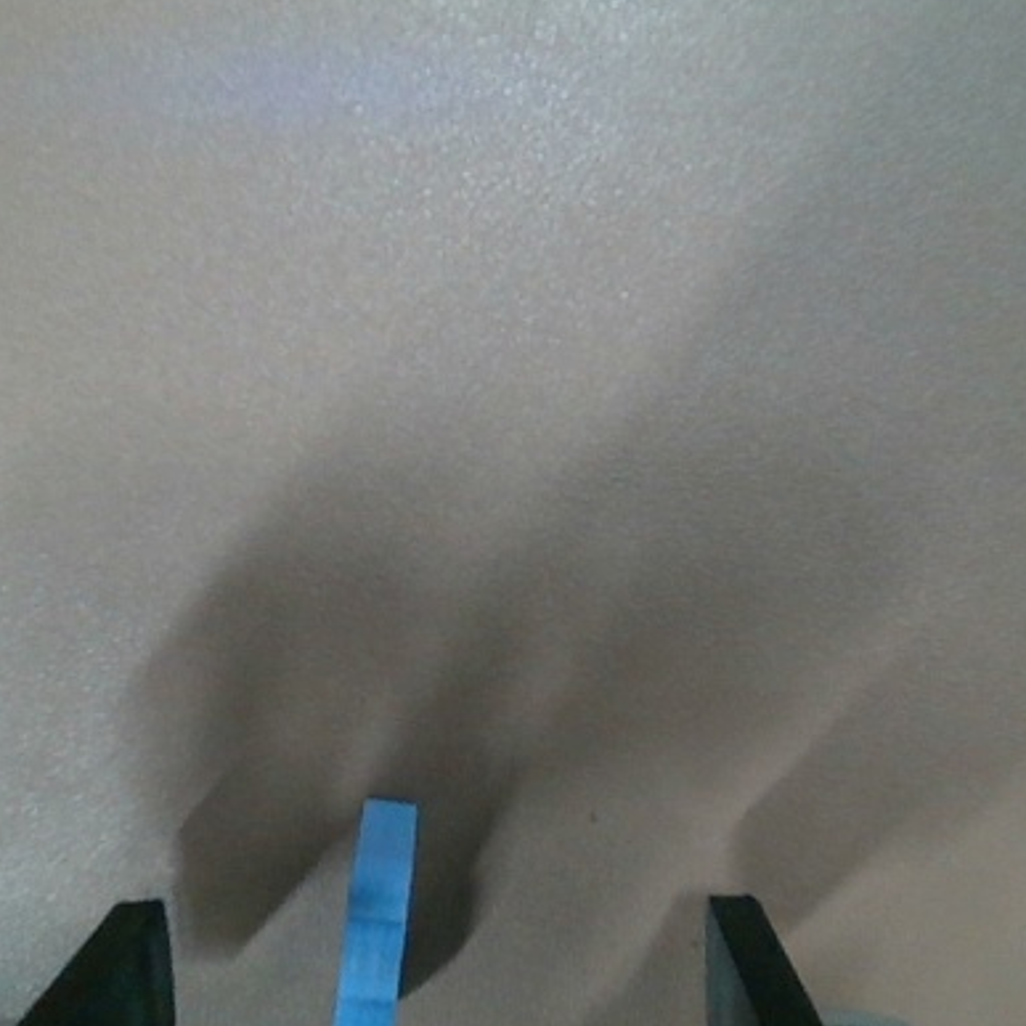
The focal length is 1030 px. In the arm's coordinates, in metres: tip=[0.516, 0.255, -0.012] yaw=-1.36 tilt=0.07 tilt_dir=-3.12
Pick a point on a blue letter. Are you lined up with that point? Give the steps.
Blue letter: at (372, 982)
Going straight down, the gripper lands at: (439, 921)
Offset right in the picture ≈ -0.007 m
Offset up in the picture ≈ 0.007 m (measured parallel to the ground, though from here the point appears below the landing spot)
Picture right, in the arm's axes = (cos(yaw), sin(yaw)) = (cos(-1.36), sin(-1.36)) = (0.209, -0.978)
Picture up, in the arm's axes = (-sin(yaw), cos(yaw)) = (0.978, 0.209)
Move = offset right × picture right + offset up × picture up = -0.007 × (0.209, -0.978) + 0.007 × (0.978, 0.209) = (0.005, 0.008) m
New position = tip + move = (0.516, 0.255) + (0.005, 0.008) = (0.521, 0.263) m
Distance to move = √(0.005² + 0.008²) = 0.009 m
Lined up (within 0.02 m)? 0.009 < 0.02, so yes
